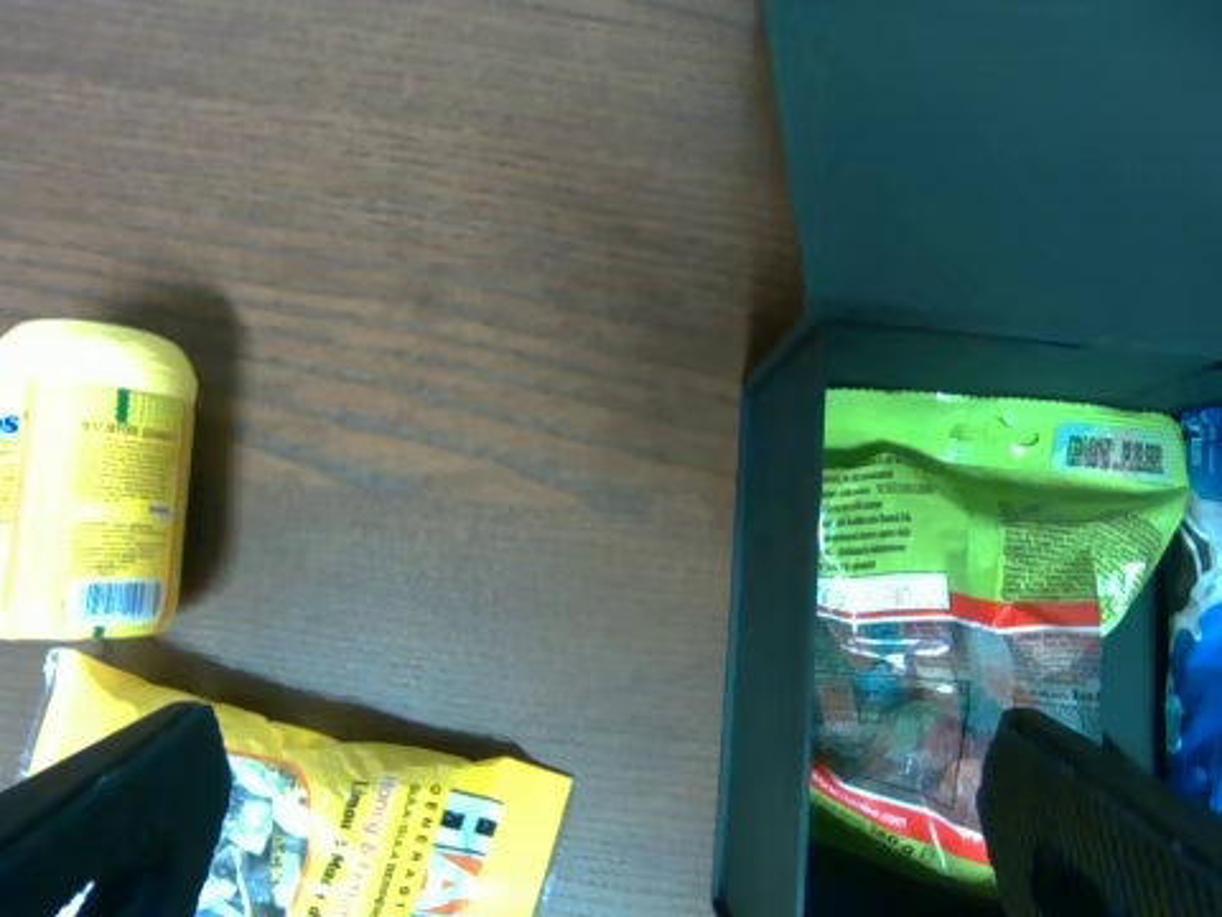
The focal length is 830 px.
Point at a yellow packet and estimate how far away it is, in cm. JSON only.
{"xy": [372, 829], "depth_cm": 25.0}
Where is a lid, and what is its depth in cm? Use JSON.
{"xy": [1075, 182], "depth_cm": 26.4}
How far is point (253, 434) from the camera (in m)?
0.293
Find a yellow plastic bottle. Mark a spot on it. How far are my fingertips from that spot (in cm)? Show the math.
Where the fingertips would meet: pixel (589, 753), depth ≈ 9.5 cm
Yellow plastic bottle: pixel (72, 546), depth ≈ 23.1 cm
Forward = object depth - fingertip depth = 23.1 - 9.5 = 13.6 cm
Right of the fingertips ≈ -14.7 cm
Down from the fingertips ≈ -1.0 cm
Total distance = √(forward² + right² + down²) = √(13.6² + (-14.7)² + (-1.0)²) = 20.1 cm
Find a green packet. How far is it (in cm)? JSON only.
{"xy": [1001, 497], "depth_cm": 26.3}
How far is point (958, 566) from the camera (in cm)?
26.4
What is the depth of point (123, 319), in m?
0.296
